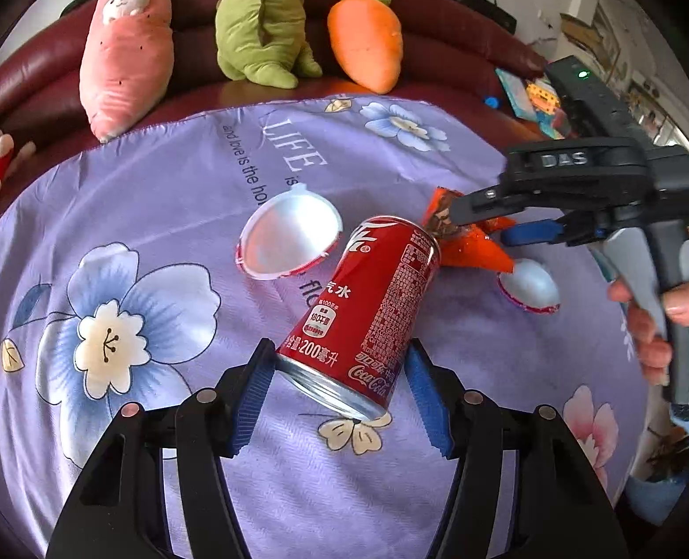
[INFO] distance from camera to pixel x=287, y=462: 11 cm
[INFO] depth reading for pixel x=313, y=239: 17 cm
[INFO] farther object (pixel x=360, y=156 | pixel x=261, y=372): Pixel x=360, y=156
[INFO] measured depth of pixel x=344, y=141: 27 cm
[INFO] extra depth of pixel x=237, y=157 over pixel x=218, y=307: 8 cm
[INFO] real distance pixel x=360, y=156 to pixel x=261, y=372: 24 cm
